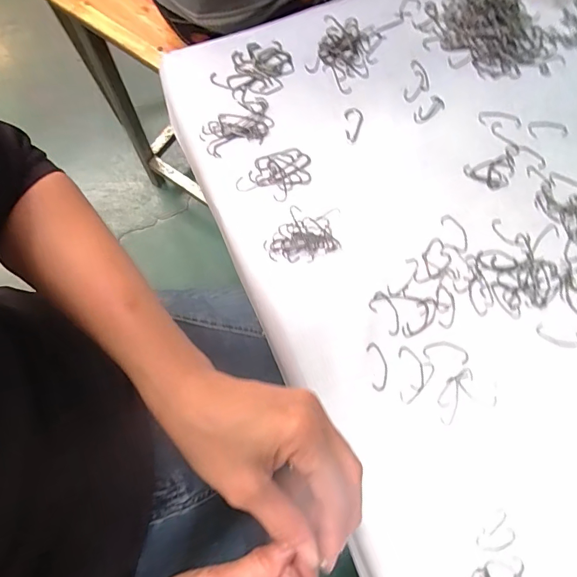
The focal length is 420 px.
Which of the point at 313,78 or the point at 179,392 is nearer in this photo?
the point at 179,392

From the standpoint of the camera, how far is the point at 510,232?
0.389m

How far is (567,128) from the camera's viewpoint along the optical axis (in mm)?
415

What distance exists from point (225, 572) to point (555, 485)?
0.894 feet

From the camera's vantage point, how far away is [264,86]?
0.418 meters

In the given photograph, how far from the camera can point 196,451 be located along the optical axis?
217mm

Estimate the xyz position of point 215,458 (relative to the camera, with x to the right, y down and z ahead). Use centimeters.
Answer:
(-3.8, 8.8, 21.5)

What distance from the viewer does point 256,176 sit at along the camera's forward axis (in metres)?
0.392

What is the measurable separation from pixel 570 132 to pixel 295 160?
0.275m

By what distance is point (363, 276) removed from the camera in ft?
1.223

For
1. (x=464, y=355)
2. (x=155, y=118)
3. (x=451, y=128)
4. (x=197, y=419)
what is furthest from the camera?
(x=155, y=118)

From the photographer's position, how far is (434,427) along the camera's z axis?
348 millimetres

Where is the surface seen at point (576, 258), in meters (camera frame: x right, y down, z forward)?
(0.266, -0.028, 0.385)

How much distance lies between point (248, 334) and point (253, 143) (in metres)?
0.194

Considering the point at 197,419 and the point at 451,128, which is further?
the point at 451,128

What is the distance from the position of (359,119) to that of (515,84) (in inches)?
6.68

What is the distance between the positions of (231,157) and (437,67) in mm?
237

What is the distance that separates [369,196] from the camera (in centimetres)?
39.1

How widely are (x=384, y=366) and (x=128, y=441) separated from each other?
0.216 m

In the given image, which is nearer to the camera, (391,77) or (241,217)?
(241,217)

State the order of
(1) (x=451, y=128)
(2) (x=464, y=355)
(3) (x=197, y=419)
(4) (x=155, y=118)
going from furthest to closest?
1. (4) (x=155, y=118)
2. (1) (x=451, y=128)
3. (2) (x=464, y=355)
4. (3) (x=197, y=419)

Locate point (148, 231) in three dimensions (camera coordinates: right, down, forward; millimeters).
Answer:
(-411, -169, 1223)

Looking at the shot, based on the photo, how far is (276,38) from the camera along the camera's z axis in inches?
16.84
